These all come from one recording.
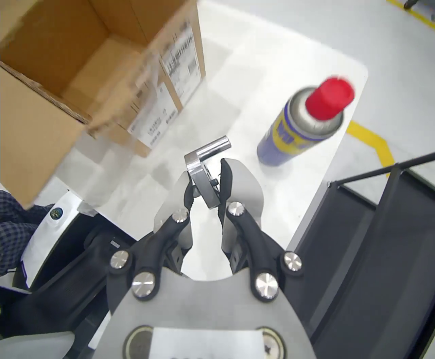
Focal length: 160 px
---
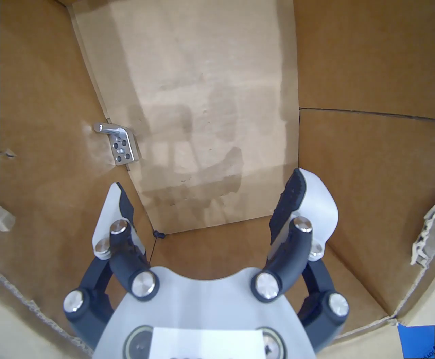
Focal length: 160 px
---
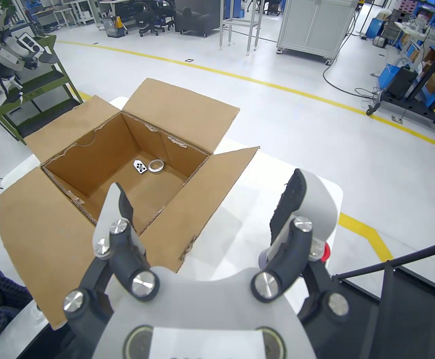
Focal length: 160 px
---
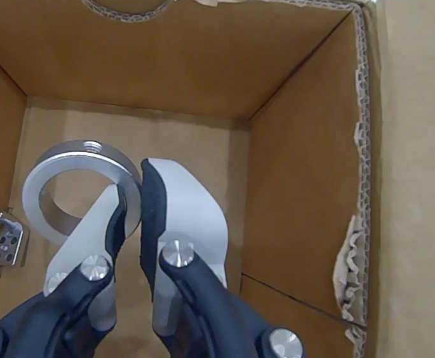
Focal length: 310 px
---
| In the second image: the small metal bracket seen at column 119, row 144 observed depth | 17.5 centimeters |
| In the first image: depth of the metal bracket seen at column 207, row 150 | 11.9 centimeters |
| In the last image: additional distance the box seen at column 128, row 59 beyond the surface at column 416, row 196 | 6.3 centimeters |
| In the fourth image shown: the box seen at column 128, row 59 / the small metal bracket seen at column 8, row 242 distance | 18.1 centimeters |
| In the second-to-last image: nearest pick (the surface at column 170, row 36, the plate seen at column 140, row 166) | the plate seen at column 140, row 166 |
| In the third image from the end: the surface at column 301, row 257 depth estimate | 6.5 centimeters |
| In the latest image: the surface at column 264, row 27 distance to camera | 17.0 centimeters |
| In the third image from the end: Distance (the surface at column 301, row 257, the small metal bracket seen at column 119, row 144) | 18.8 centimeters |
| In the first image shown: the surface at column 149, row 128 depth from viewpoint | 30.0 centimeters |
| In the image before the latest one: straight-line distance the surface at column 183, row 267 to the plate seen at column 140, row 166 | 32.0 centimeters |
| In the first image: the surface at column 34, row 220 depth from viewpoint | 69.8 centimeters |
